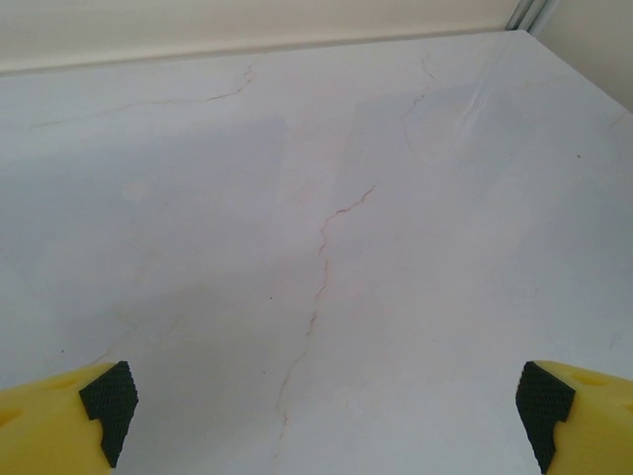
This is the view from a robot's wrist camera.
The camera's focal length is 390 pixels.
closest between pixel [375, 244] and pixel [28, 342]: Pixel [28, 342]
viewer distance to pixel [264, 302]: 255 mm
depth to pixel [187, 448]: 200 mm
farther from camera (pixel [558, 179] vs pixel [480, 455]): Pixel [558, 179]
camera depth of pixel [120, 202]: 281 mm
